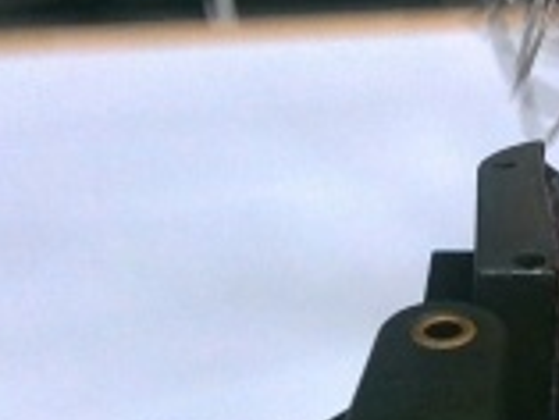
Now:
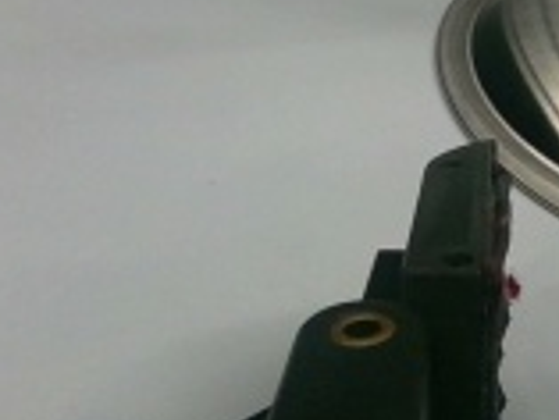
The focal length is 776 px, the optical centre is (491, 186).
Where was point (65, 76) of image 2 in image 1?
[119, 411]
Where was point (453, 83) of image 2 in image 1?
hidden
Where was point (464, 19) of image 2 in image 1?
hidden
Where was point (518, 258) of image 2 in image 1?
out of view
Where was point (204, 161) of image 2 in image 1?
out of view
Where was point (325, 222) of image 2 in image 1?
out of view
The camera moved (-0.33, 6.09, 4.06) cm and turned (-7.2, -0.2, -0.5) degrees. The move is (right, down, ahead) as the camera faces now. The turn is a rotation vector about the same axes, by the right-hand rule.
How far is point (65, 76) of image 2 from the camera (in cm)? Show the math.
In image 1: (119, 411)
Lens distortion: small
With the camera's turn undone = (119, 411) rotated by (7.2, 0.2, 0.5) degrees = (131, 305)
Parallax in y = 305 - 76 = 229 px
Pixels from centre = 305 - 186 = 119 px
Depth = (focal length × move down - pixels from centre × move ahead) / parallax = (776 × 6.09 - 119 × 4.06) / 229 = (4725.84 - 483.14) / 229 = 4242.7 / 229 = 18.5 cm
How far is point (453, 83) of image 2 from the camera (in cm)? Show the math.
In image 1: hidden, so can't triangulate
Estimated depth ≈ 19.7 cm
